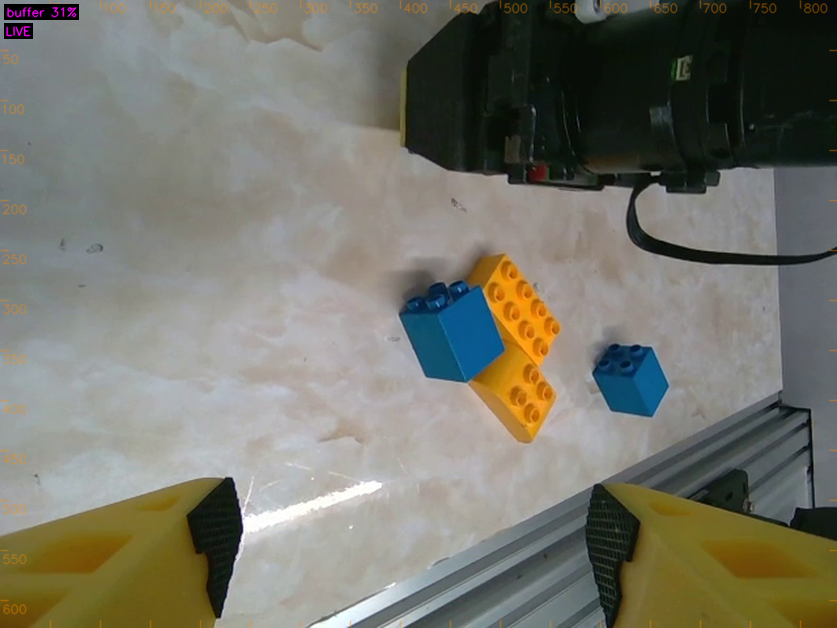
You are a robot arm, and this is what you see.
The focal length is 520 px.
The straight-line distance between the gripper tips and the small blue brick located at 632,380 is 290 millimeters.
